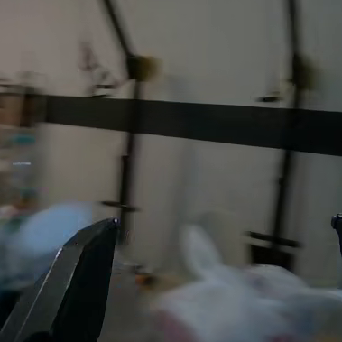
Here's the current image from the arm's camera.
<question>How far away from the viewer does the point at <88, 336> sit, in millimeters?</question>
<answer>82 millimeters</answer>
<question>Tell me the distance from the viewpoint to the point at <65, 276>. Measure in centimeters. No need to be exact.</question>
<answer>8 centimeters</answer>
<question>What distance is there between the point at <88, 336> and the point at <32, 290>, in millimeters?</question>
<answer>18 millimeters</answer>
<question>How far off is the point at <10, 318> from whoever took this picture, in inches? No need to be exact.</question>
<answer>3 inches</answer>
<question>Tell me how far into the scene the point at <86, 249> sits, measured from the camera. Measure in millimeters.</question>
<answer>86 millimeters</answer>
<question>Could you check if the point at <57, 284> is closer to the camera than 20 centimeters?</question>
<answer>yes</answer>
